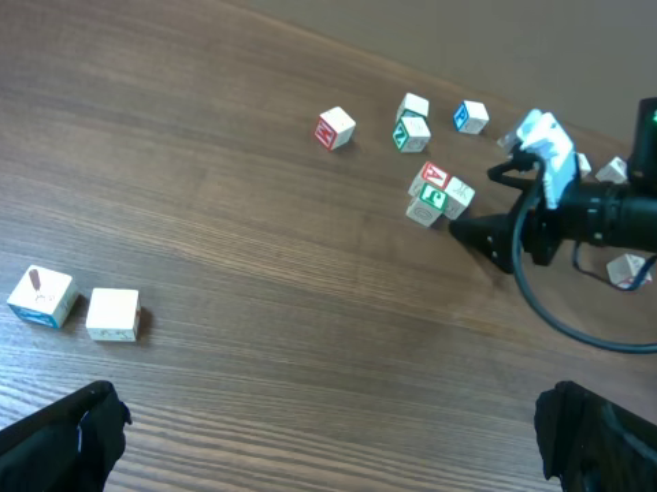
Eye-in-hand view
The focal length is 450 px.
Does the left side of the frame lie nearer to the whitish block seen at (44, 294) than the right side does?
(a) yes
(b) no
(a)
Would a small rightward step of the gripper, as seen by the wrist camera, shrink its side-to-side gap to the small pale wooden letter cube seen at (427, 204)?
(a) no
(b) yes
(b)
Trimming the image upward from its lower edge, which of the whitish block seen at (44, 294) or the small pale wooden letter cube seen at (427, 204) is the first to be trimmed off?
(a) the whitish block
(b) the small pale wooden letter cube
(a)
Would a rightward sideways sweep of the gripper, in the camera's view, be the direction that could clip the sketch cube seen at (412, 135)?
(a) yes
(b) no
(a)
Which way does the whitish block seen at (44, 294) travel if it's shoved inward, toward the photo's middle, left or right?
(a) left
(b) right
(b)
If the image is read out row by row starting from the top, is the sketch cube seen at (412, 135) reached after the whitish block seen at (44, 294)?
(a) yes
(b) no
(b)
